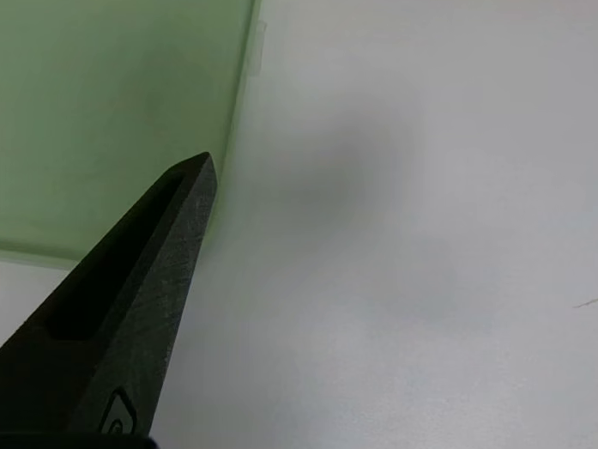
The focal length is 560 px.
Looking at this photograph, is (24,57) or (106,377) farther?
(24,57)

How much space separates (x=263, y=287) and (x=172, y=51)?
0.129 m

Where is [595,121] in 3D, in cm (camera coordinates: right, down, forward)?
(16.5, -5.7, 28.7)

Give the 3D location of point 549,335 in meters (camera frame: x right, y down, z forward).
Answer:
(0.129, 0.057, 0.275)

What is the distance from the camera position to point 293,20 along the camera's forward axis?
0.968ft

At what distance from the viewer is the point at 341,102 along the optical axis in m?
0.290

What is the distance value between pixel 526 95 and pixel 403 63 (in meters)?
0.070

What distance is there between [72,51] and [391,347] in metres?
0.217

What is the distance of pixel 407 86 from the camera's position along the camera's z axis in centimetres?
29.1

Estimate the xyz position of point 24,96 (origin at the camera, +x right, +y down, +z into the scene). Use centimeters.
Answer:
(-13.3, -6.3, 29.0)

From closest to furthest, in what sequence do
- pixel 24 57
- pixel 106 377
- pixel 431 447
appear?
pixel 106 377
pixel 431 447
pixel 24 57

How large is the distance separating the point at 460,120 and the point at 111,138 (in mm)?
178

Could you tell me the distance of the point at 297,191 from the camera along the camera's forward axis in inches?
11.22

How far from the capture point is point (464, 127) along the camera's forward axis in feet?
0.944

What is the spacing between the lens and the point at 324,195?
28.5 centimetres

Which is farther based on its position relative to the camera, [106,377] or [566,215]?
[566,215]

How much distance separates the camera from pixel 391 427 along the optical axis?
271 mm

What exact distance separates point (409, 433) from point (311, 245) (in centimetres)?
10.3

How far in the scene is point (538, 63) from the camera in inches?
11.48

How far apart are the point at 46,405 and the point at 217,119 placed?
0.760 ft

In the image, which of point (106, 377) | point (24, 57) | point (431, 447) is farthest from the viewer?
point (24, 57)

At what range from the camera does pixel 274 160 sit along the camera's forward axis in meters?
0.287

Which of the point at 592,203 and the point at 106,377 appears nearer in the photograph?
the point at 106,377
